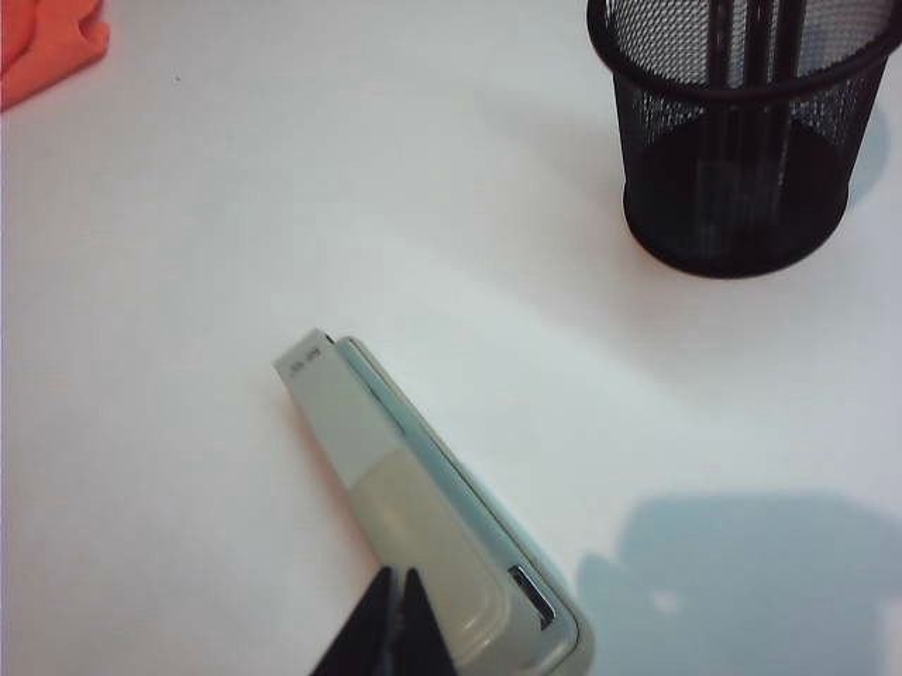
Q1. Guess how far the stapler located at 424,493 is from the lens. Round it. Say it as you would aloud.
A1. nineteen centimetres

